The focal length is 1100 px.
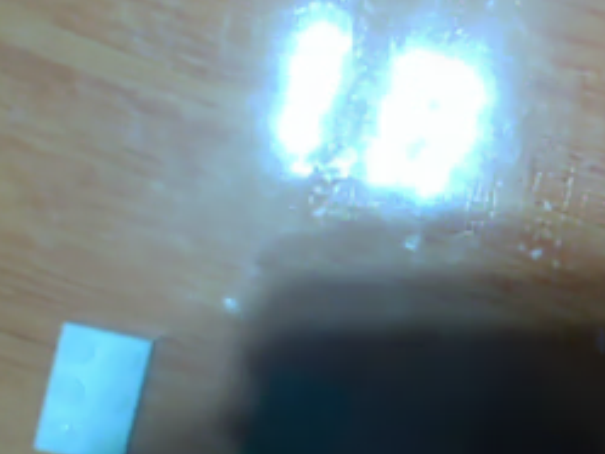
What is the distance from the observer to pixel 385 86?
21.4cm

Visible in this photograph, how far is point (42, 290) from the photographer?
8.57 inches

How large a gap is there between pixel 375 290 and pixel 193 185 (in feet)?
0.132

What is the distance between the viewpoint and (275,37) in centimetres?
21.5

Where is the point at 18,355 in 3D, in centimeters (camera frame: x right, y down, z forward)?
(-5.4, 2.5, 21.8)

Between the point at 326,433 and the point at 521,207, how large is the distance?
59 mm

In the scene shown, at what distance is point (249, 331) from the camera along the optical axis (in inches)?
8.48

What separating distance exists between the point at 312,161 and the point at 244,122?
0.015m

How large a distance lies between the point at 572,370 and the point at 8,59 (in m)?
0.123

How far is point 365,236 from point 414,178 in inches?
0.58

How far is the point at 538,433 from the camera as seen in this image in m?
0.212

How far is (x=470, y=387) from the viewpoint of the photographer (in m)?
0.213

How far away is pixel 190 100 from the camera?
0.216m

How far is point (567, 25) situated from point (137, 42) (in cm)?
8.2

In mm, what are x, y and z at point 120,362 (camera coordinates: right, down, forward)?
(-33, 25, 205)

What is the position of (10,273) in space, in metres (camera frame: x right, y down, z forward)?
(-0.055, 0.009, 0.218)

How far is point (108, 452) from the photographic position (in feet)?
0.675

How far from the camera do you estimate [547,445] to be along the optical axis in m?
0.212
